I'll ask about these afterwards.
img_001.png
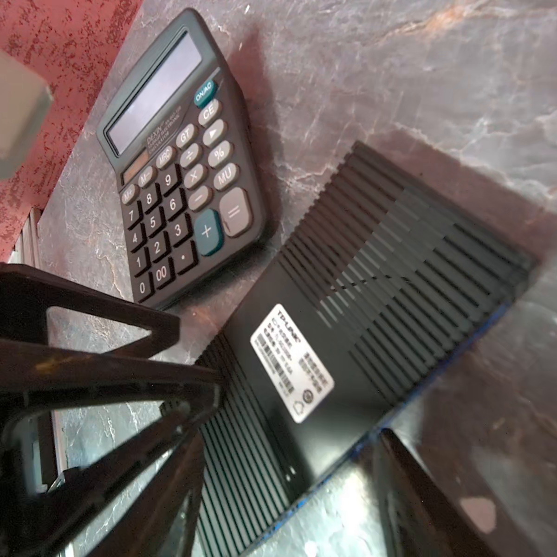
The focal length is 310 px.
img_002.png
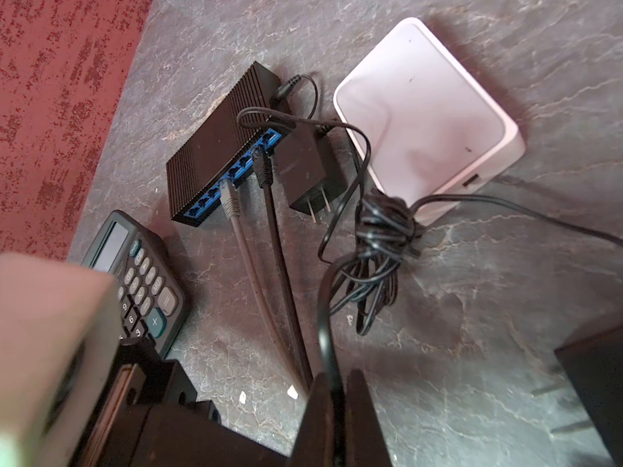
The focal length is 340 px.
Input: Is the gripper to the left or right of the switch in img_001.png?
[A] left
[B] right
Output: [A] left
